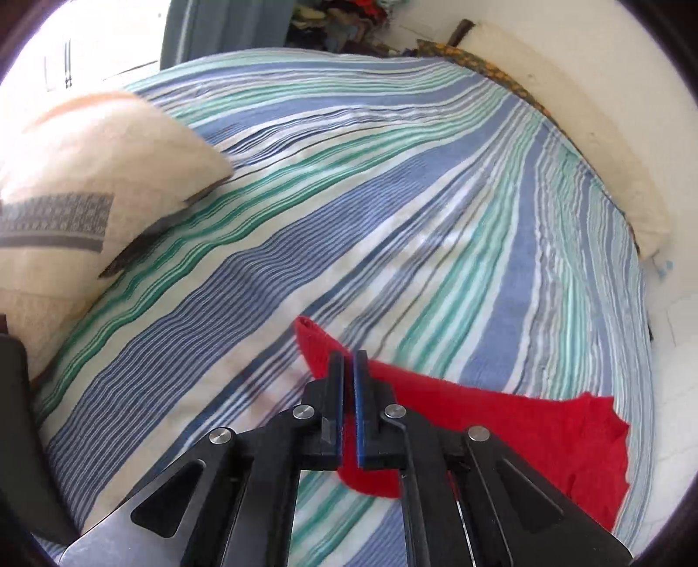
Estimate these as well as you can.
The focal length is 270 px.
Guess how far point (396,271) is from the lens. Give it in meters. 0.232 m
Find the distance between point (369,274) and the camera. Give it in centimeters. 22.0 cm
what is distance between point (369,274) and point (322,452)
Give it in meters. 0.169 m
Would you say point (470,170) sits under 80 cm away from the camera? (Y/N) Y
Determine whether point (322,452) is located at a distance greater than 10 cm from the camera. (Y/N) N
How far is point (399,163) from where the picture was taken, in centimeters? 32.5 cm
